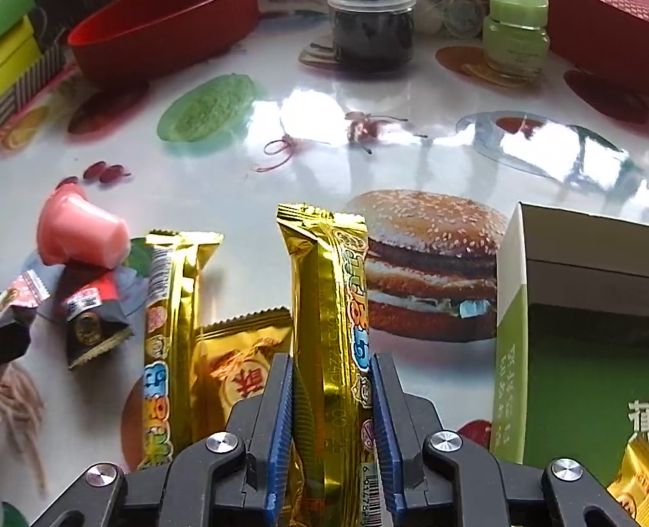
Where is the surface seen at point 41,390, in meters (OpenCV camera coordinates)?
(-0.143, 0.064, 0.158)

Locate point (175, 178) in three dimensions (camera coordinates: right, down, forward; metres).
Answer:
(-0.092, -0.052, 0.230)

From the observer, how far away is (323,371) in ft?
0.349

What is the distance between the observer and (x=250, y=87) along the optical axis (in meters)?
0.283

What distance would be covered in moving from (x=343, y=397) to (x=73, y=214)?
0.165m

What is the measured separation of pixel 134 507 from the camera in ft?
0.202

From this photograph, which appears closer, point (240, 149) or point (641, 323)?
point (641, 323)

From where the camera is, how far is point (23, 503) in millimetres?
124

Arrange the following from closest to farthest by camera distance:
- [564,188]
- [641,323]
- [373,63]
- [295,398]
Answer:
[295,398] < [641,323] < [564,188] < [373,63]

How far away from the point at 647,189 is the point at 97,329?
314 millimetres

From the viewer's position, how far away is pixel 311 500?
0.093 m

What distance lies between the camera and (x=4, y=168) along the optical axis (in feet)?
0.914

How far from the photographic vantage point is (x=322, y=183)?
21.3 centimetres

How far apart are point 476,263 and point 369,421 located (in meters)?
0.101

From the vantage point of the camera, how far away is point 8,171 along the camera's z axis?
0.273 m

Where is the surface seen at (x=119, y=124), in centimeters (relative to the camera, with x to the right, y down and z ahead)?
(-16.6, -11.2, 28.1)

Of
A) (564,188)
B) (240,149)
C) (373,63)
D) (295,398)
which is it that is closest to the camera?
(295,398)

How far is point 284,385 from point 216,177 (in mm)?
157

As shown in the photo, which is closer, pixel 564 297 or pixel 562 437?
pixel 562 437

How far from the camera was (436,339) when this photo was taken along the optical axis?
156mm

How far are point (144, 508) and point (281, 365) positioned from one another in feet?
0.190

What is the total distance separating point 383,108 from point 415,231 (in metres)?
0.106

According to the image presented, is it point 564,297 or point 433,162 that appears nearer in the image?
point 564,297
